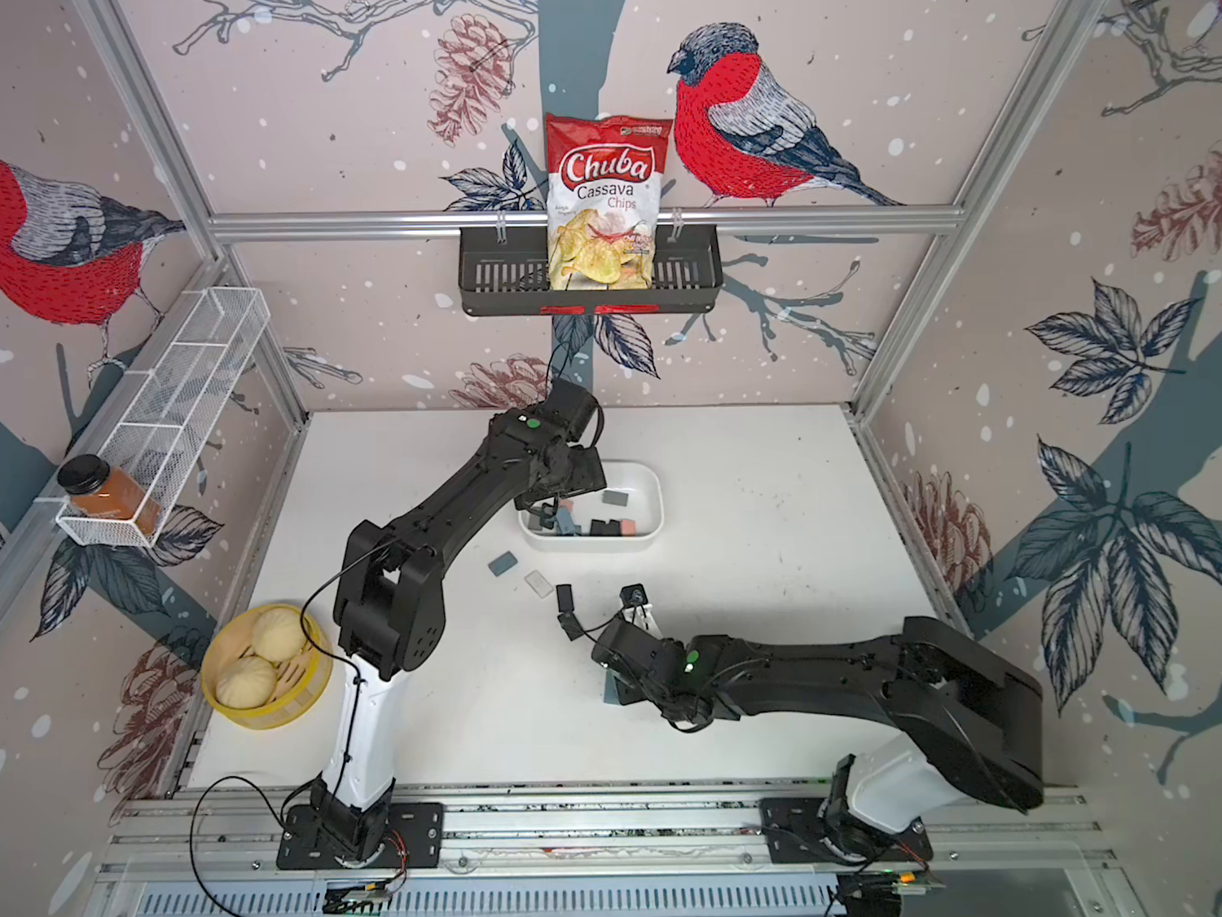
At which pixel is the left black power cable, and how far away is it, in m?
(195, 875), 0.723 m
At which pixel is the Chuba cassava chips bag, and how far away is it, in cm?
(605, 174), 86.4 cm
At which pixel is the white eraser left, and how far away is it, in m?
(534, 579), 0.978 m
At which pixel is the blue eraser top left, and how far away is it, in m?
(503, 562), 0.999 m
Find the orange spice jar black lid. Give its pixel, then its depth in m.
(95, 487), 0.603 m
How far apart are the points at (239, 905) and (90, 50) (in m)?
1.059
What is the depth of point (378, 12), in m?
0.768
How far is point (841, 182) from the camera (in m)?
0.943
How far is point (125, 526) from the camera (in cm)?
64.1
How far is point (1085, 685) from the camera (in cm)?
77.3
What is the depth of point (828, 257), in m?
1.050
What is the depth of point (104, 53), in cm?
75.0
